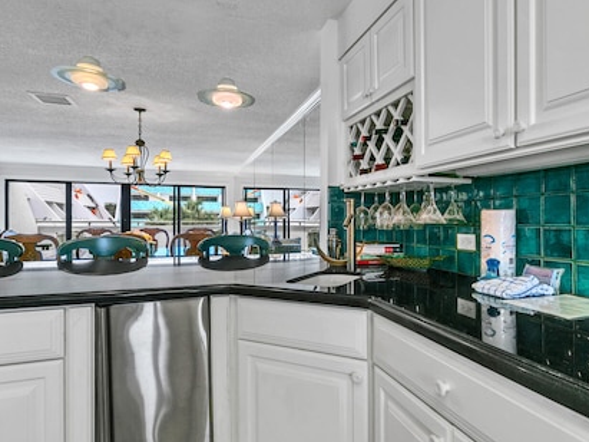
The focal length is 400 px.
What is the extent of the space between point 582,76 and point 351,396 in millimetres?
1159

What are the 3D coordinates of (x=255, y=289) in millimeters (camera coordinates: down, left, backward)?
(256, 142, -1542)

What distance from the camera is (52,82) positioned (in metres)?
3.63

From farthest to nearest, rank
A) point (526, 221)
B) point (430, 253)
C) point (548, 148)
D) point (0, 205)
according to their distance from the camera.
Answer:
point (0, 205) → point (430, 253) → point (526, 221) → point (548, 148)

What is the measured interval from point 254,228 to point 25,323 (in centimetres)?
953

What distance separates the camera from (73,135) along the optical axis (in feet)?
19.3

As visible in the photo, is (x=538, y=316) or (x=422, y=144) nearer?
(x=538, y=316)

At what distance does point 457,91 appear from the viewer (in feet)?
4.13

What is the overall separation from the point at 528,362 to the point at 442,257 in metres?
1.15

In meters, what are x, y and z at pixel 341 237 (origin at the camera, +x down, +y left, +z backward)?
(0.10, -0.30, -2.40)

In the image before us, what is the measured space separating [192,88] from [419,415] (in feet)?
11.2

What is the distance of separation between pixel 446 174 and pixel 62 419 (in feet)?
5.59

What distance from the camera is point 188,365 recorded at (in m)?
1.62

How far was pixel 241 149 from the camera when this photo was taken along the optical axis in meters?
6.83

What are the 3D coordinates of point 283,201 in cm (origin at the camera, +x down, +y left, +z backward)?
(-56, 28, -1092)

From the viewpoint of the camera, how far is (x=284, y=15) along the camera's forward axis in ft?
7.59

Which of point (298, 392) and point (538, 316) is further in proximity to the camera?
point (298, 392)

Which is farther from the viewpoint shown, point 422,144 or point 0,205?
point 0,205

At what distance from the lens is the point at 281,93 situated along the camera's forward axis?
375 cm

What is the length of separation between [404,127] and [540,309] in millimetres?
918

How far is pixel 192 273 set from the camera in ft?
6.19

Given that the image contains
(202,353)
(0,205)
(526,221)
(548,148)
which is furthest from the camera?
(0,205)

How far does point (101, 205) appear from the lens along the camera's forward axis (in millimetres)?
9802
